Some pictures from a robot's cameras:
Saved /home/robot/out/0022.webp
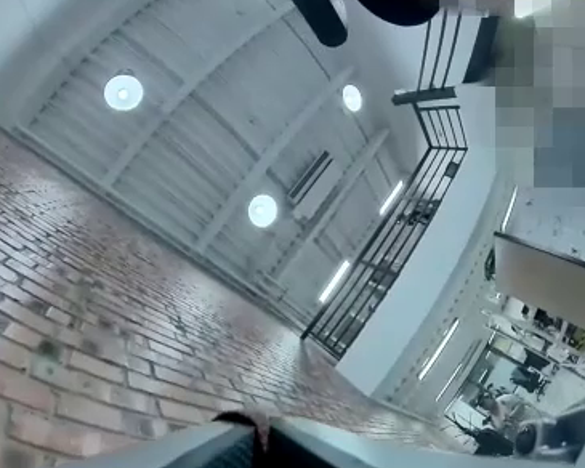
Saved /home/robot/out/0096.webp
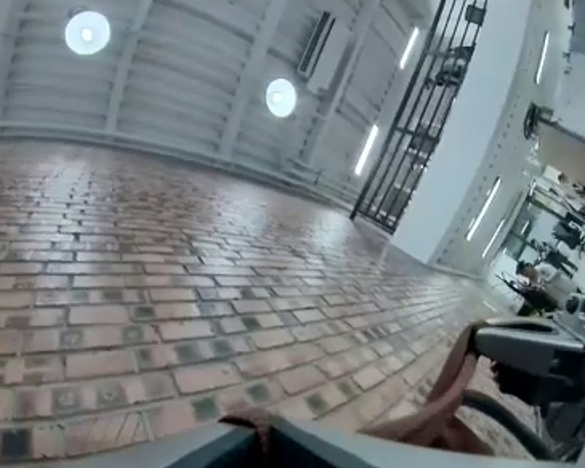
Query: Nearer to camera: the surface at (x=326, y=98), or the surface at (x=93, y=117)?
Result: surface at (x=93, y=117)
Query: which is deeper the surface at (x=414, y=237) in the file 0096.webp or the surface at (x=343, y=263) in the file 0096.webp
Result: surface at (x=414, y=237) in the file 0096.webp
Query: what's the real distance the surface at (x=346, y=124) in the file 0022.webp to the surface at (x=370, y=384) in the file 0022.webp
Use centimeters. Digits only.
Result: 553
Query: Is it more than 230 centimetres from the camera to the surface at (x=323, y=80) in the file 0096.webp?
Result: Yes.
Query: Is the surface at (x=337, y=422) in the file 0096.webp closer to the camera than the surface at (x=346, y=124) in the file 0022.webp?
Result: Yes.
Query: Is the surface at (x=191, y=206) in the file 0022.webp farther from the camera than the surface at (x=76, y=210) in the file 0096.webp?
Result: Yes.
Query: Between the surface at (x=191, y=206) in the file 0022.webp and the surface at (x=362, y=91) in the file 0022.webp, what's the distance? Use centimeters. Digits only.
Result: 455
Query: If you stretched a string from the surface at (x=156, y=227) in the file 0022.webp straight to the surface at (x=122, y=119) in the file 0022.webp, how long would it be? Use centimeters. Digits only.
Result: 180
